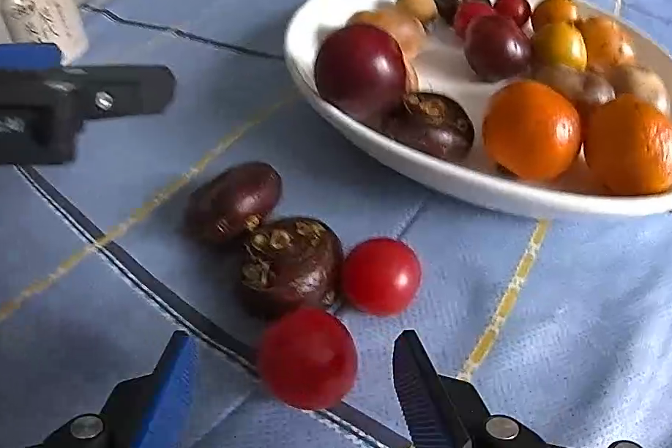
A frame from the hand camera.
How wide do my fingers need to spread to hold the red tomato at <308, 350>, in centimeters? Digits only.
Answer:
2.9
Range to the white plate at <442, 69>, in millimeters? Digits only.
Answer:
250
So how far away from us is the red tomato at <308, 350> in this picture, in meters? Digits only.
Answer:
0.129
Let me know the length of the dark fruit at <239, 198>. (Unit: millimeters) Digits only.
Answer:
43
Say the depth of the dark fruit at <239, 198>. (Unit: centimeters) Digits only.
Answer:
16.8
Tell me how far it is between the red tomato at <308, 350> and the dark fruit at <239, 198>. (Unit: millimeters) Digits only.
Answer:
66
